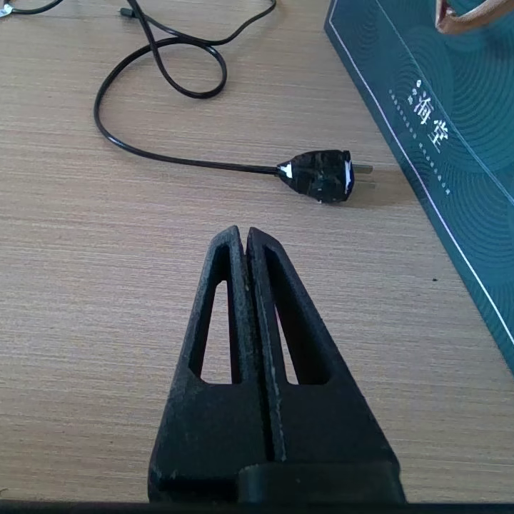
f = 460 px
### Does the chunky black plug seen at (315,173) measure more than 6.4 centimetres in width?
No.

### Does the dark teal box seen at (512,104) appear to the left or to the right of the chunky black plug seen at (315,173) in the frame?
right

